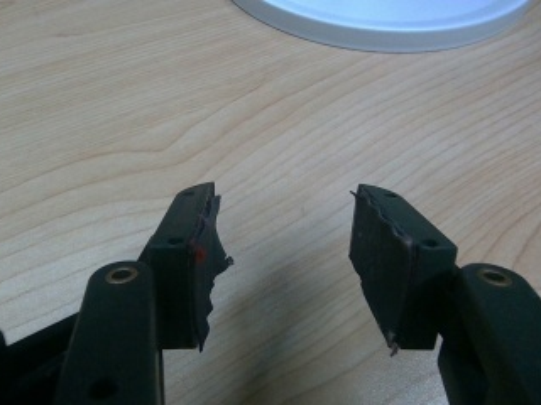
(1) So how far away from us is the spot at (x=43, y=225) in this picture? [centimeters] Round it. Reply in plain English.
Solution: As far as I can tell, the spot at (x=43, y=225) is 14 cm from the camera.
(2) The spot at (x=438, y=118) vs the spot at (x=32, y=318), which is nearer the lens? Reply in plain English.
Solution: For the spot at (x=438, y=118) versus the spot at (x=32, y=318), closer to the camera is the spot at (x=32, y=318).
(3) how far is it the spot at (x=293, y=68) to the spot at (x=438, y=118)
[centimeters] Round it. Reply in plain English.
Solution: In the real scene, the spot at (x=293, y=68) and the spot at (x=438, y=118) are separated by 8 cm, point to point.
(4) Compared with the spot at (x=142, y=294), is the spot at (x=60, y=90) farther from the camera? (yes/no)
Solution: Yes
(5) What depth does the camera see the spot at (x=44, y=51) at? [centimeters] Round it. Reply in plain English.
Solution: The range from the camera to the spot at (x=44, y=51) is 20 cm.
